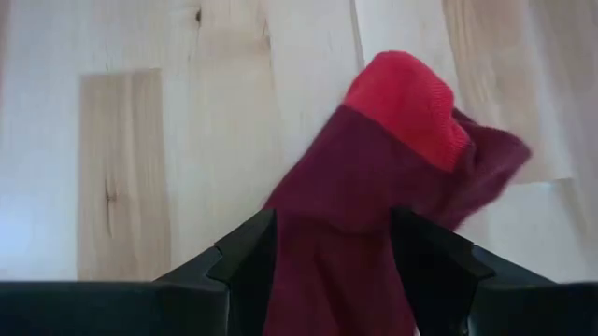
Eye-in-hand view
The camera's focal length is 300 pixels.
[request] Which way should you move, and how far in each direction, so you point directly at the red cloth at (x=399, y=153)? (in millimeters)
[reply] 30 right and 17 up
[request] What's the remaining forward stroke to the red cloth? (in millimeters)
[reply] 27
